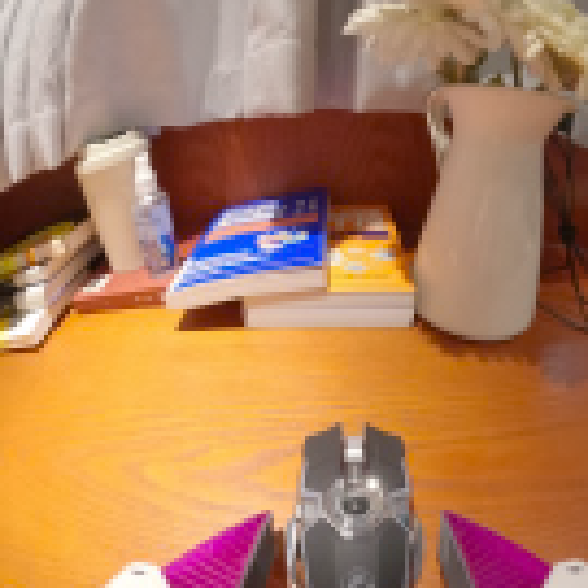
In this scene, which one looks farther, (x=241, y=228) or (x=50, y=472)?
(x=241, y=228)

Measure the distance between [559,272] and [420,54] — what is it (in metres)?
0.360

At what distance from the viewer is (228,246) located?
38.9 cm

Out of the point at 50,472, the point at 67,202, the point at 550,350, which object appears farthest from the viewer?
the point at 67,202

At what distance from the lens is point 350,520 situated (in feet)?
0.511

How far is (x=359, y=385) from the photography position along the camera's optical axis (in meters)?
0.280

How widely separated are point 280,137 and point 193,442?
0.374 meters

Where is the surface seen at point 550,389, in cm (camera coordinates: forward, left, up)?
(25.2, -20.8, -7.0)

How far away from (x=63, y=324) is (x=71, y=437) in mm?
196

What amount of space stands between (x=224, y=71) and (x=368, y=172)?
0.753 feet

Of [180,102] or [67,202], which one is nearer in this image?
[180,102]

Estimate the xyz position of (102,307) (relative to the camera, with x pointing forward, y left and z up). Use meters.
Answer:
(0.412, 0.228, -0.005)

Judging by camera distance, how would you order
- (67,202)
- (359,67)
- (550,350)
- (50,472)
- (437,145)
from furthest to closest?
1. (67,202)
2. (437,145)
3. (359,67)
4. (550,350)
5. (50,472)

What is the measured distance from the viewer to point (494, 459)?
0.209m

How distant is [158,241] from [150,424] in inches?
7.88

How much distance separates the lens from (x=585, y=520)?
153mm

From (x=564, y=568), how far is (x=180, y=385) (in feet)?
0.951

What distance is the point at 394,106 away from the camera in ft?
1.122

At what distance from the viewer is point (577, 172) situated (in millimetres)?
418

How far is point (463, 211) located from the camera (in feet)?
0.917

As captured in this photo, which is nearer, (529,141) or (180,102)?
(529,141)

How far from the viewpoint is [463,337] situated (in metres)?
0.316

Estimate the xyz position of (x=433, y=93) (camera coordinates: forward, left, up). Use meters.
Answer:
(0.328, -0.128, 0.210)
